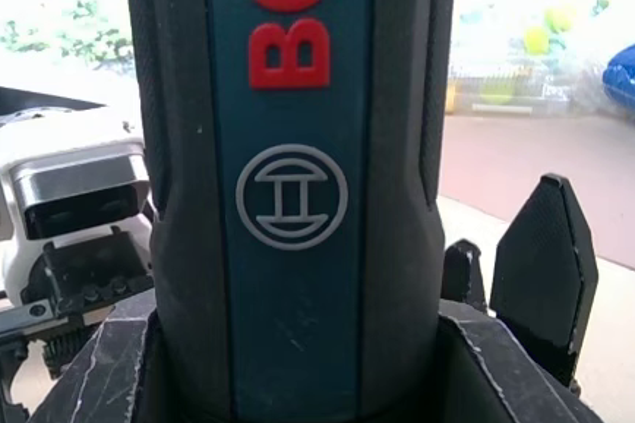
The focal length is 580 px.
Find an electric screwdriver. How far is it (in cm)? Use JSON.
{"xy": [293, 12], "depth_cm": 5.8}
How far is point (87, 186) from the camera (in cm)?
18.1
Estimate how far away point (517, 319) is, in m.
0.177
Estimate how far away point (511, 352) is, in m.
0.070
